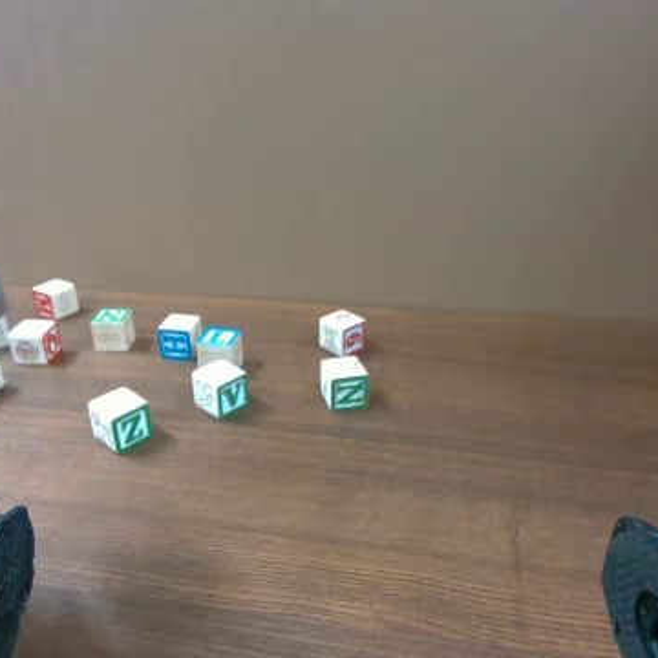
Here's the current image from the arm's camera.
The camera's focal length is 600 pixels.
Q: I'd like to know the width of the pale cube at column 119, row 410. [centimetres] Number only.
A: 4.1
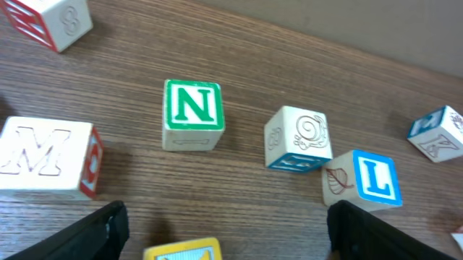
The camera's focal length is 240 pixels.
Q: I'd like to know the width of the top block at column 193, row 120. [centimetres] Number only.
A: 3.1
